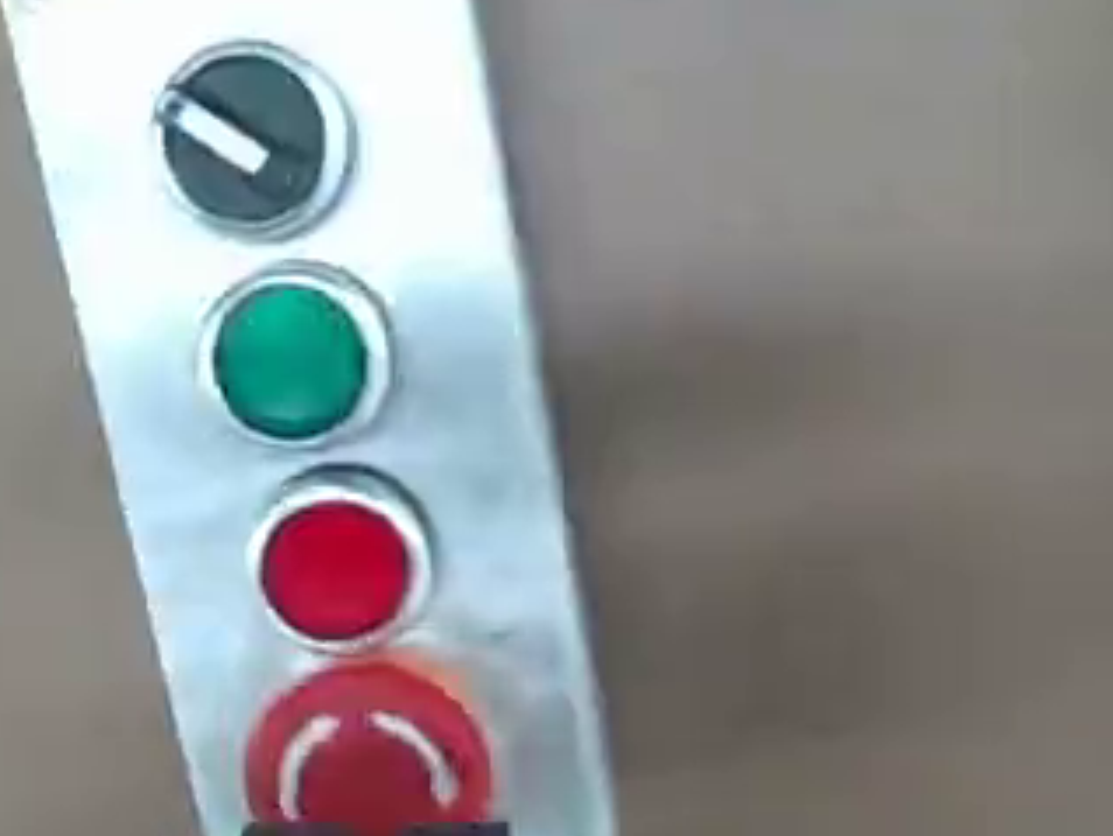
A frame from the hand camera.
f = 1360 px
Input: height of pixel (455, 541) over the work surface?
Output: 69 mm.
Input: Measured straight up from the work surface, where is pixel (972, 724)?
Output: 0 mm.
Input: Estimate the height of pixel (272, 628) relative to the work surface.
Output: 70 mm.
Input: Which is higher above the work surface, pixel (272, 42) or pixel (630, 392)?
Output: Pixel (272, 42).
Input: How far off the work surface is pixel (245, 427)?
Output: 79 mm.
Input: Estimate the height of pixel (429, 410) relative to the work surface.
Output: 69 mm.
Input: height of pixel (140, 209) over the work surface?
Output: 69 mm.
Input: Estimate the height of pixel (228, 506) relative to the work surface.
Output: 69 mm.
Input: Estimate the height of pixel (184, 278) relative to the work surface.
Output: 70 mm.
